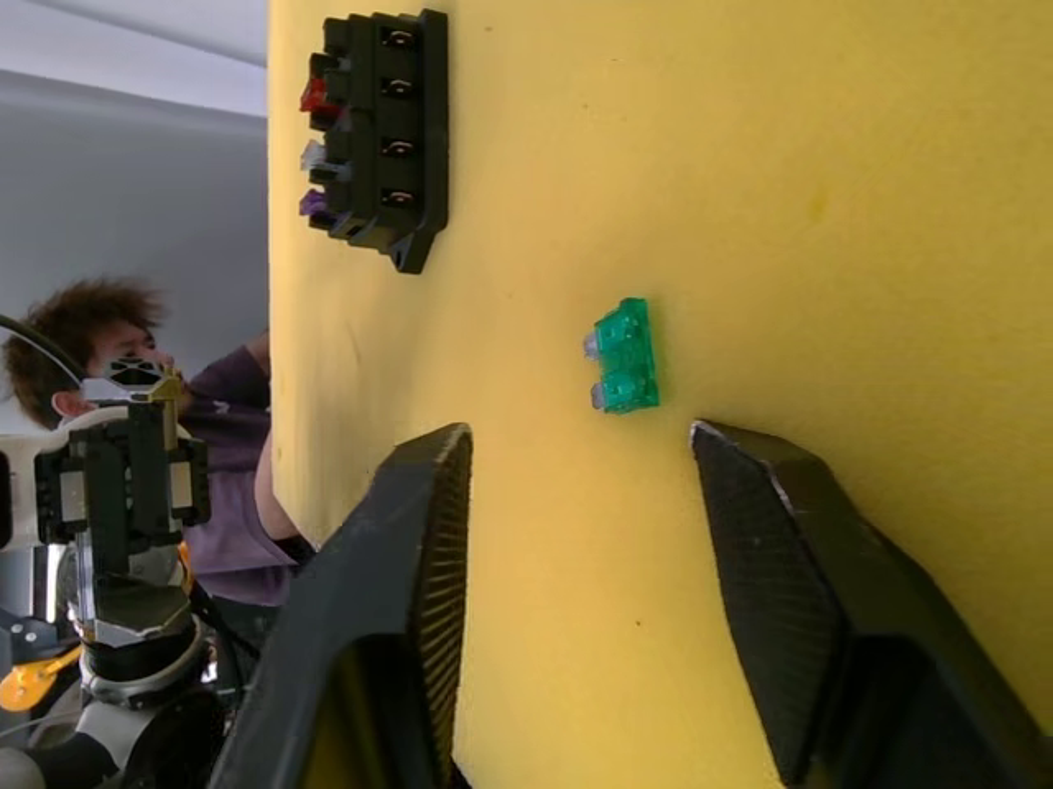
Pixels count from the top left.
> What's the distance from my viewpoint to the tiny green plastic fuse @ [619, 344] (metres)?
0.110 metres
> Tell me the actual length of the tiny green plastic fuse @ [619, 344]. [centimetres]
1.7 centimetres
